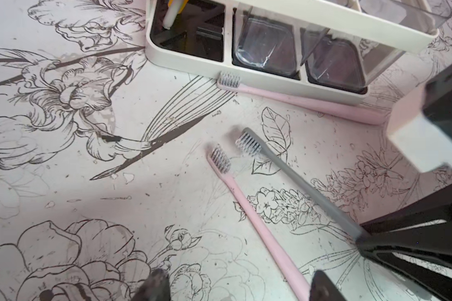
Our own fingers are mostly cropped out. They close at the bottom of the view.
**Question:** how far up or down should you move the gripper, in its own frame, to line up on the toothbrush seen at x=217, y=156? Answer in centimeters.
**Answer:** Go 2.3 cm down.

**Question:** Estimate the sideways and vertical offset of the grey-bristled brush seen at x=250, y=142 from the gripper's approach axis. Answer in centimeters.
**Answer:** Move 0.7 cm right and 2.7 cm down.

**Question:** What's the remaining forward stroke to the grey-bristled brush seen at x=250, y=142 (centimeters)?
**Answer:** Around 14.2 cm forward.

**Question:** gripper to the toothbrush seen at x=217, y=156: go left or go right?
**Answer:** Left, I think.

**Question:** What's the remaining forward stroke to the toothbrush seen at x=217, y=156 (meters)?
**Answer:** Approx. 0.114 m.

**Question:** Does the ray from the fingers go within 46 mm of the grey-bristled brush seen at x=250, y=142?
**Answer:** Yes

